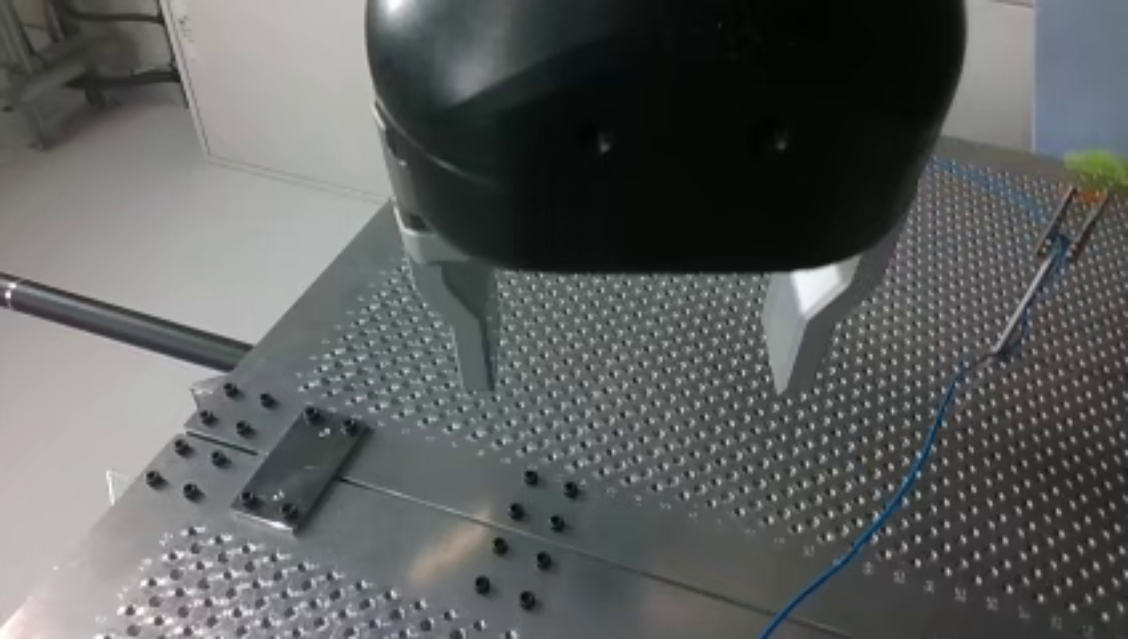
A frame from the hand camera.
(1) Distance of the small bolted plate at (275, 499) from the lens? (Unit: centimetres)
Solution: 54cm.
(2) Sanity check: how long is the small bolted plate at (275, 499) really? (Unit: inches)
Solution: 4in.
